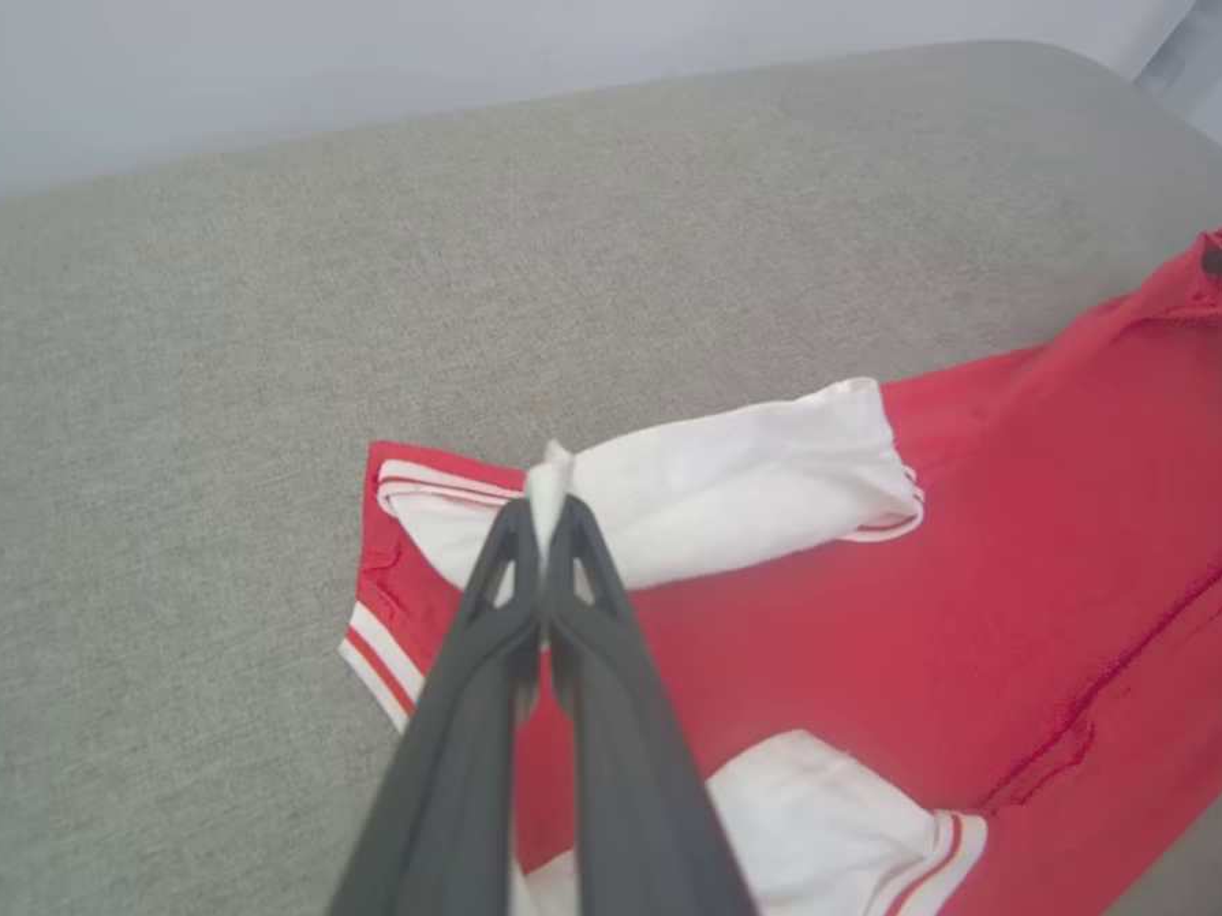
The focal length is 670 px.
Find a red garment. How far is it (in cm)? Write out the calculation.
Position in the image: (1056, 657)
Edge pixels: (885, 388), (1219, 792)
Apparent span = √((1219 - 885)² + (792 - 388)²) = 524 px
Physical span ≈ 19.2 cm
Distance = focal length × physical span / apparent span = 670 × 19.2 / 524 = 24.5 cm
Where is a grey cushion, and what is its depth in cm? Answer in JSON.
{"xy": [55, 391], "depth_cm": 25.9}
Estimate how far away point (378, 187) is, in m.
0.346
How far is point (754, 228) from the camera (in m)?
0.349
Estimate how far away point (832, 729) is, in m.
0.223
